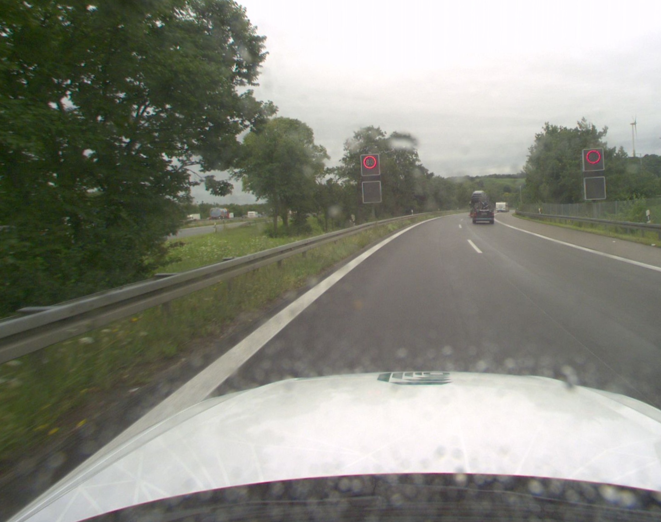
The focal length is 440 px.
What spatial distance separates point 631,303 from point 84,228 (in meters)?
9.81

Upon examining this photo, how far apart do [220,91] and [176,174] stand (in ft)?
9.41

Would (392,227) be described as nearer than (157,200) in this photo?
No

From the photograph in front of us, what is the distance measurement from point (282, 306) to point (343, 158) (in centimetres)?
3241

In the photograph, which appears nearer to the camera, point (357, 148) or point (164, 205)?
point (164, 205)

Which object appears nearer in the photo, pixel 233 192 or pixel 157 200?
pixel 157 200

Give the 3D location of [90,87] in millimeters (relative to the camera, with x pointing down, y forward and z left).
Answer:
(-3554, 9739, 4835)

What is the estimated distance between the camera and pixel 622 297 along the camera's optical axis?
679 centimetres

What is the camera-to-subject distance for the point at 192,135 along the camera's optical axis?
11.2 meters

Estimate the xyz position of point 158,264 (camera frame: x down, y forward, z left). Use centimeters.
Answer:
(2, 1047, 360)

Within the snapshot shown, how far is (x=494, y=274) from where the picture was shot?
964cm

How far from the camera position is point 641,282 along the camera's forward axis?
8046mm

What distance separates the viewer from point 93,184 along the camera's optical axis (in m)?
12.4

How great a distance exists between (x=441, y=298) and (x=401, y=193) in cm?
5969

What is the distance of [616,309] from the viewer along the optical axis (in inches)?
235

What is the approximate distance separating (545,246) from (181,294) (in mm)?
14156

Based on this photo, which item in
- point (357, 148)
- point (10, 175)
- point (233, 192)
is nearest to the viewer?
point (10, 175)

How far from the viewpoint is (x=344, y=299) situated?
7.63 meters

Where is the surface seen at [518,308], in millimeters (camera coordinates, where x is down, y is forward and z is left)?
(724, 6406, -2831)

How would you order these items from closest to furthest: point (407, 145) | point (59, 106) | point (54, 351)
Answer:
1. point (54, 351)
2. point (59, 106)
3. point (407, 145)

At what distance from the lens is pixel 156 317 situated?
262 inches

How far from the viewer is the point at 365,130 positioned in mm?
37103

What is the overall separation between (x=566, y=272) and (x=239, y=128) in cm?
845
